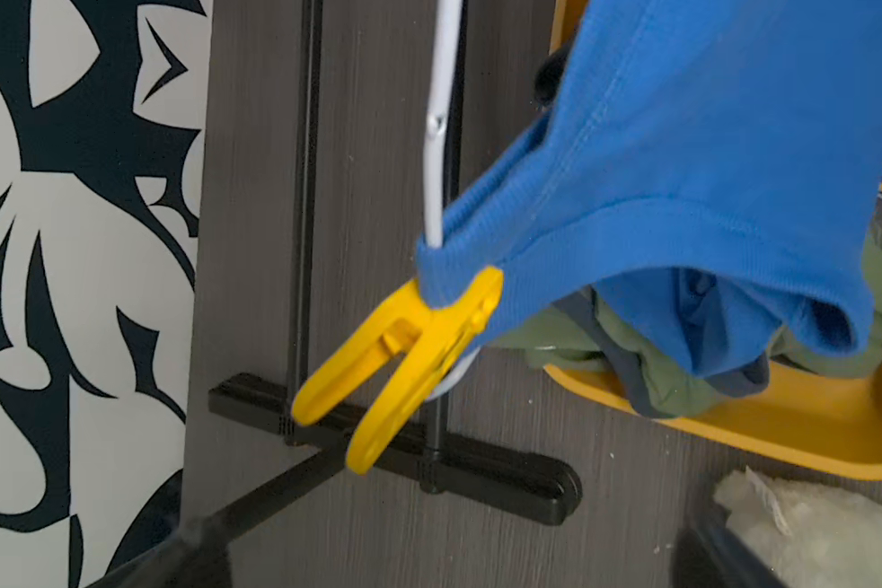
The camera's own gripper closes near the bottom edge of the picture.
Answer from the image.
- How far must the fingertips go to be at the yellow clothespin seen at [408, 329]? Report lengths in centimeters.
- 5.6 cm
